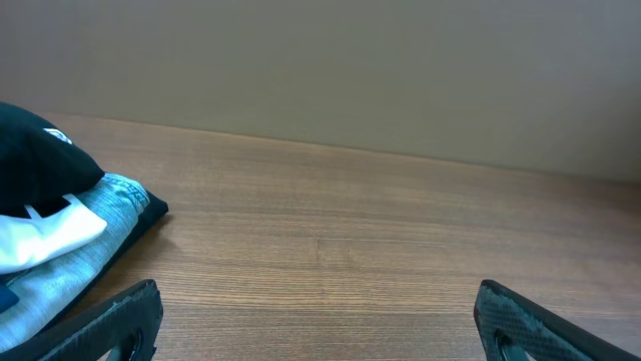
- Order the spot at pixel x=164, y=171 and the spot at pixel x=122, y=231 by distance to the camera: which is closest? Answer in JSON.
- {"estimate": "spot at pixel x=122, y=231"}
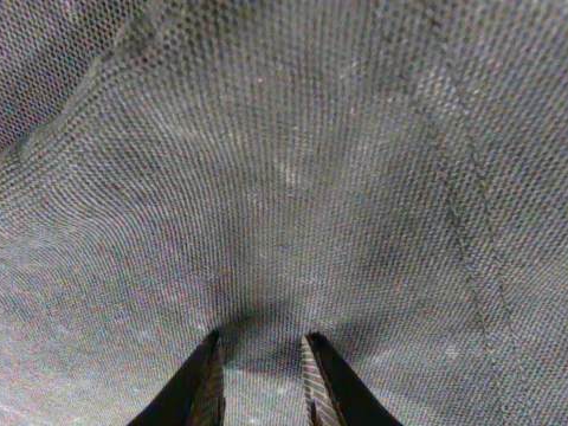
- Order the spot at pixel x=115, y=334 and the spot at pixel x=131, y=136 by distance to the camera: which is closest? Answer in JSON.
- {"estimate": "spot at pixel x=131, y=136"}
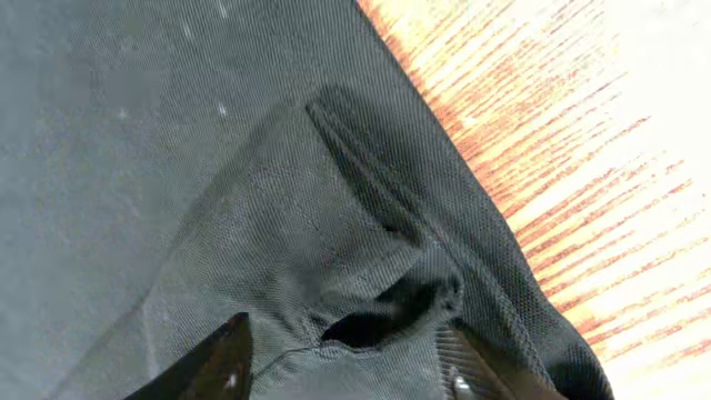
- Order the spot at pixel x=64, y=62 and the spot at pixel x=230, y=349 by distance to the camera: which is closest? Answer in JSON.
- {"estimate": "spot at pixel x=230, y=349"}
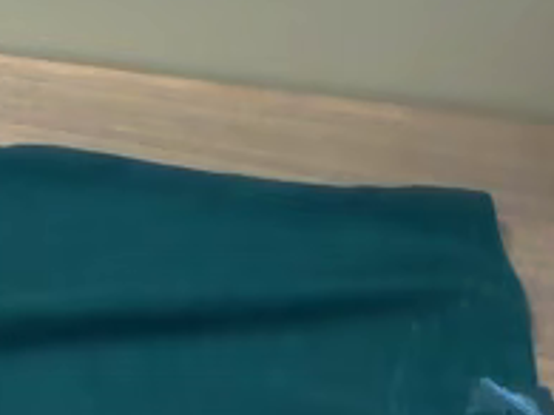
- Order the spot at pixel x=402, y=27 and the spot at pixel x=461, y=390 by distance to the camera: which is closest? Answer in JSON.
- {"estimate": "spot at pixel x=461, y=390"}
